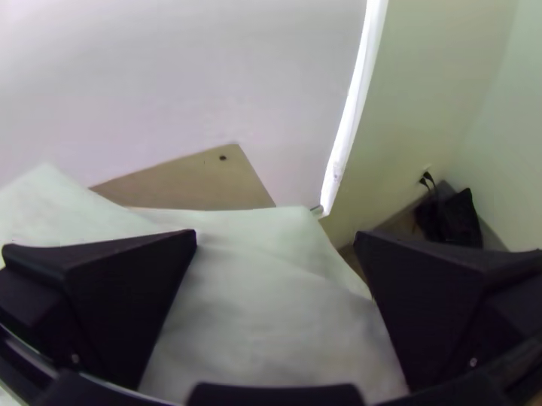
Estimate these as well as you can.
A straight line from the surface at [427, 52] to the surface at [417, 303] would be 56 centimeters long.
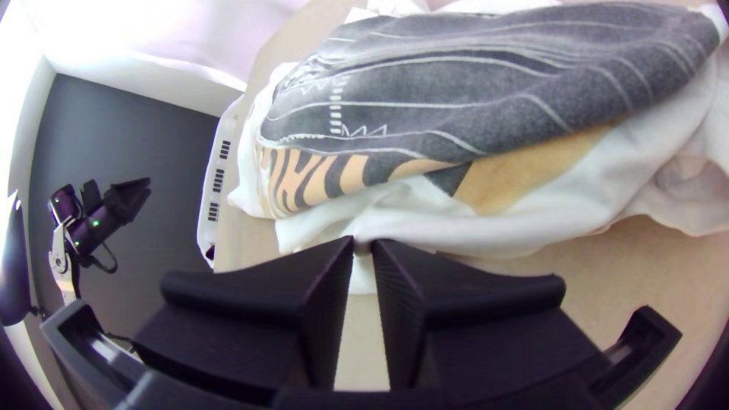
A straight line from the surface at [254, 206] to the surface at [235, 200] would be 7 centimeters long.
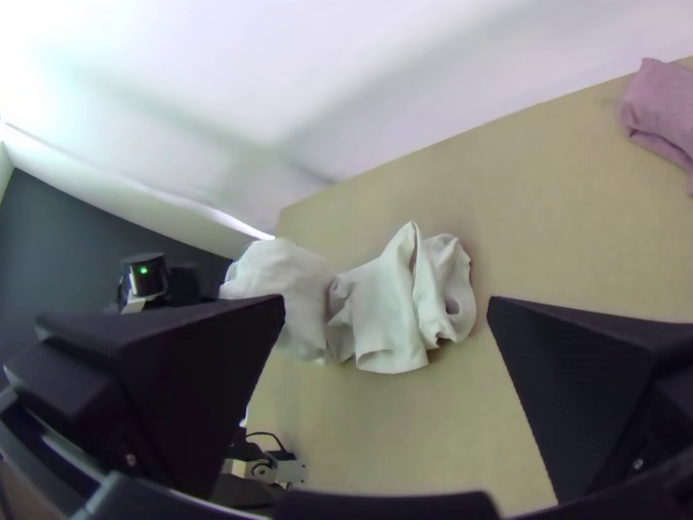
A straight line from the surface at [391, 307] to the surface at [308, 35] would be 46 centimeters long.
